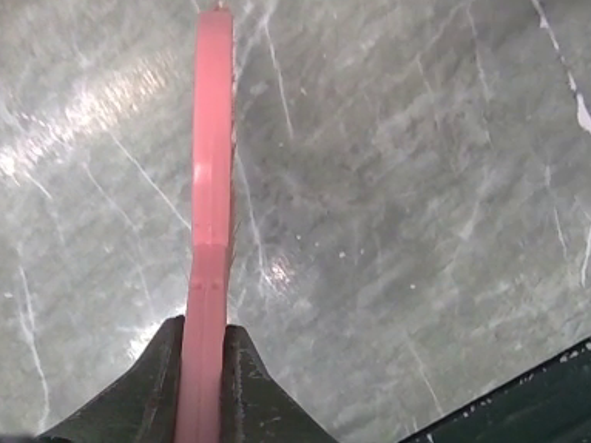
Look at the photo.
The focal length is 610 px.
Find the depth of the point at (304,65). Answer: 31.8 cm
Could you tell me how far apart the point at (27,45) and the point at (304,65) really are? Answer: 14.1 cm
Is the camera more than 20 cm away from the point at (27,45)? Answer: Yep
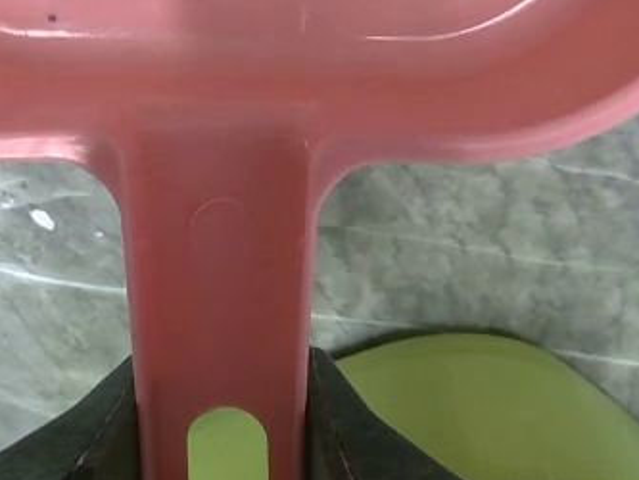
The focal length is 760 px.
Find the depth of the point at (459,363). Answer: 22.5 cm
Could you tell me how far apart the point at (591,431) and the point at (108,411) really are? Answer: 15.2 cm
Is the camera more than 9 cm away from the point at (591,431)? Answer: Yep
